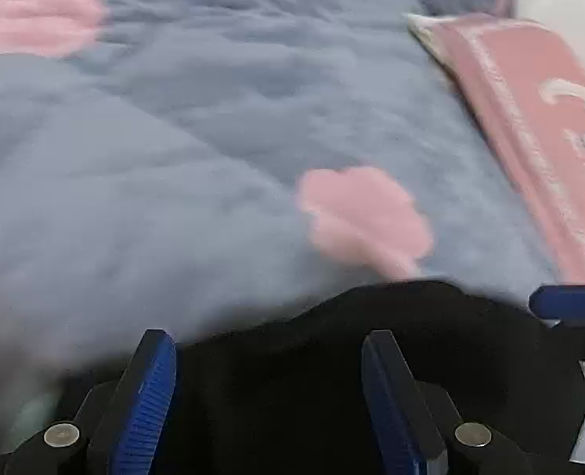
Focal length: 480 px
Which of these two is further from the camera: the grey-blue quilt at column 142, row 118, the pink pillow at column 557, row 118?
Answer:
the pink pillow
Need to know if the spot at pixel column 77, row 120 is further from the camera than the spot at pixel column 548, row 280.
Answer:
no
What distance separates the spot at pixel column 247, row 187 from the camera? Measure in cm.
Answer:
42.5 cm
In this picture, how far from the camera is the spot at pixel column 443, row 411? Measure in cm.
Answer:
8.7 cm
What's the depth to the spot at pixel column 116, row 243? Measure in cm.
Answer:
32.9 cm
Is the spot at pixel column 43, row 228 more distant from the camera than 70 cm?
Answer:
no
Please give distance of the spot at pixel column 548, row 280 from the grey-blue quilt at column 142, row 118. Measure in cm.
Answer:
57.0 cm
